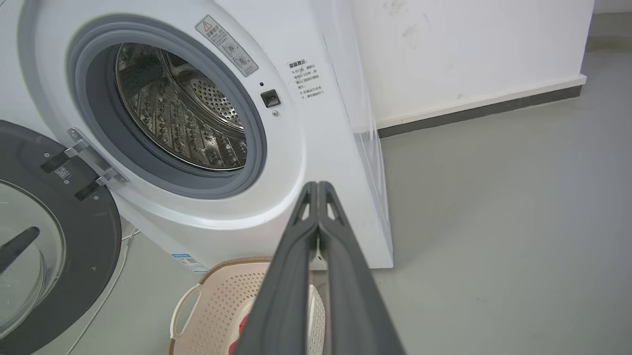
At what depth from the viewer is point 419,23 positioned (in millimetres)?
740

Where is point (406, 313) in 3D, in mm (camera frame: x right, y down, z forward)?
(196, 294, 508)

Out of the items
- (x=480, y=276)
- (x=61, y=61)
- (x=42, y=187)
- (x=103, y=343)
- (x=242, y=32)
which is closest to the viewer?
(x=242, y=32)

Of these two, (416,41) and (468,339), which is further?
(416,41)

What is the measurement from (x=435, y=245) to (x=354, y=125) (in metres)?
0.414

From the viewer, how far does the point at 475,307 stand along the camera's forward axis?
0.469 metres

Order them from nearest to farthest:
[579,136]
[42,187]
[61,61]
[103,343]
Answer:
1. [61,61]
2. [42,187]
3. [579,136]
4. [103,343]

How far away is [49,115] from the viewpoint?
422 mm

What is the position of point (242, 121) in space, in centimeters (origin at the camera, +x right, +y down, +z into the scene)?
(-10.9, -8.2, 37.4)

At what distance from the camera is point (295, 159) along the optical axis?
1.337 ft

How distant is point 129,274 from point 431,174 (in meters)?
1.185

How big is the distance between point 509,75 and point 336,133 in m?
0.799

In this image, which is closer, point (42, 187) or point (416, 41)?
point (42, 187)

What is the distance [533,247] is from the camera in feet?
1.654

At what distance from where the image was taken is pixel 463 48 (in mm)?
757

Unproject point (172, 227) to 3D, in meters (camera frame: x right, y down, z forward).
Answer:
(-0.344, 0.128, 0.589)

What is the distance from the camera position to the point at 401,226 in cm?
67.1

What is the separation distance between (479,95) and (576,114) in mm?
284

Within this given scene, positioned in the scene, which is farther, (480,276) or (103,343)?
(103,343)

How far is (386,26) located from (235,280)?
866mm

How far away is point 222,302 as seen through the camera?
613 millimetres

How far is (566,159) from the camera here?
625 millimetres

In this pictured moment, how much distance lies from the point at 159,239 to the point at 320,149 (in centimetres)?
55.1
